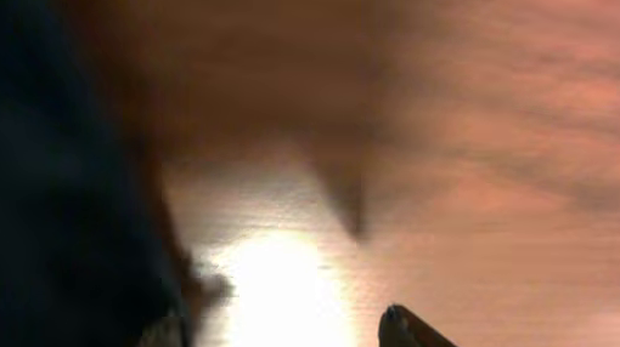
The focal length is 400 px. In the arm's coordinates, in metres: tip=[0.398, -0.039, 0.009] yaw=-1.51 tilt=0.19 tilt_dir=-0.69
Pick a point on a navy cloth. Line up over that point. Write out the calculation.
Navy cloth: at (31, 284)
Where the gripper would land: (268, 284)
Offset right in the image ~ -0.063 m
Offset up in the image ~ 0.005 m
Image right, in the arm's axes = (cos(yaw), sin(yaw)) = (cos(-1.51), sin(-1.51)) = (0.061, -0.998)
Image up, in the arm's axes = (-sin(yaw), cos(yaw)) = (0.998, 0.061)
Move = offset right * image right + offset up * image up = -0.063 * (0.061, -0.998) + 0.005 * (0.998, 0.061) = (0.001, 0.063) m
New position = tip + move = (0.398, -0.039) + (0.001, 0.063) = (0.399, 0.024) m
Distance to move = sqrt(0.001**2 + 0.063**2) = 0.063 m
Lined up before the move (within 0.02 m)? 0.063 >= 0.02, so no
